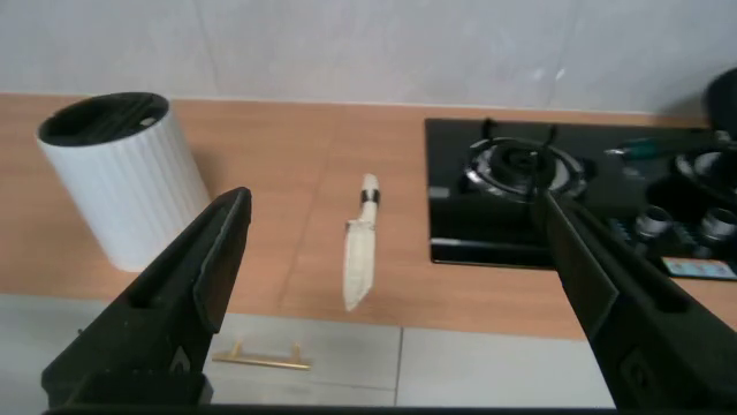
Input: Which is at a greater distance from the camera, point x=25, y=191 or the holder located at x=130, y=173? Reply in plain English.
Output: I'd go with point x=25, y=191.
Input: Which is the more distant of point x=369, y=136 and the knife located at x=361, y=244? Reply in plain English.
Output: My answer is point x=369, y=136.
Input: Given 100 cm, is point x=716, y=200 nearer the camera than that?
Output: Yes
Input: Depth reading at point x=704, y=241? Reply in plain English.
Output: I'd say 56.2 cm.
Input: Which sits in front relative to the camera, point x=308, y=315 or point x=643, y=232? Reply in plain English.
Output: The nearer one is point x=308, y=315.
